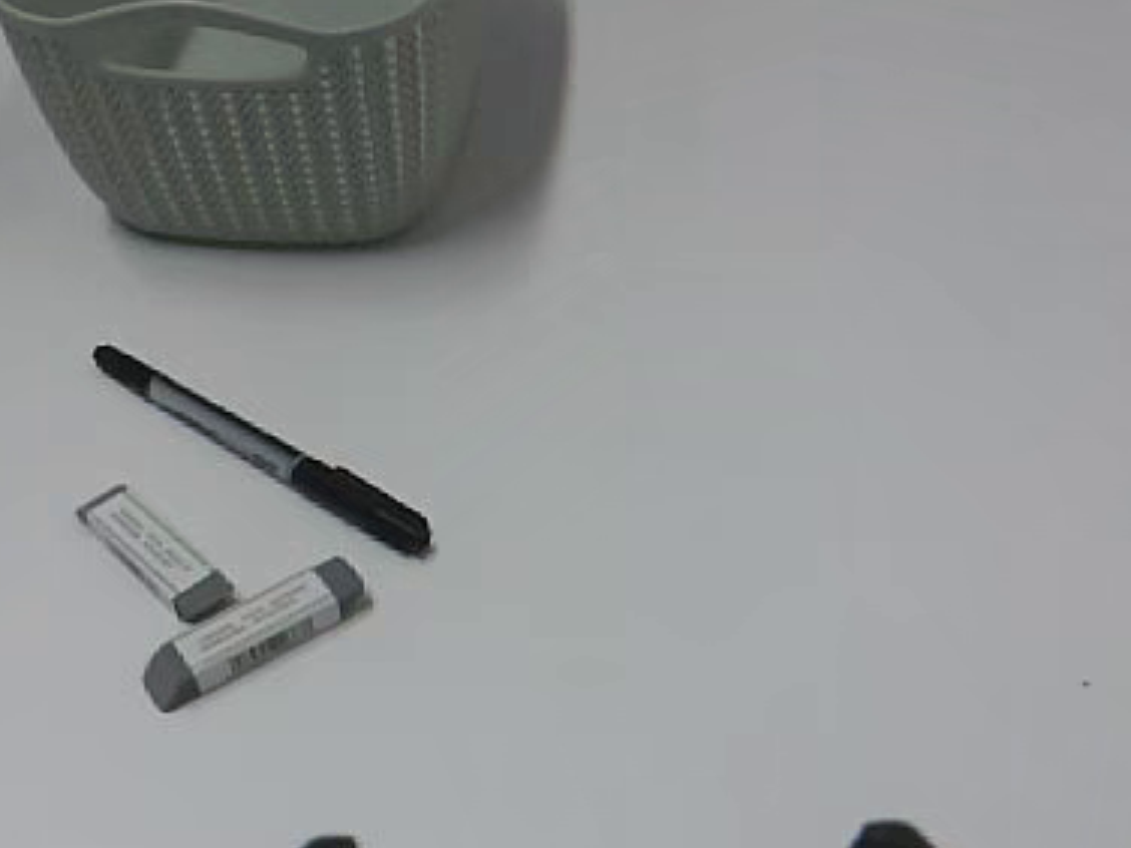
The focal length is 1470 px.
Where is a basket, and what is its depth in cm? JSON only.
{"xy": [230, 97], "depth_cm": 46.5}
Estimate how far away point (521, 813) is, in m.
0.387
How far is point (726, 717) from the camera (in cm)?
40.6
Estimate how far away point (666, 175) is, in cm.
55.3
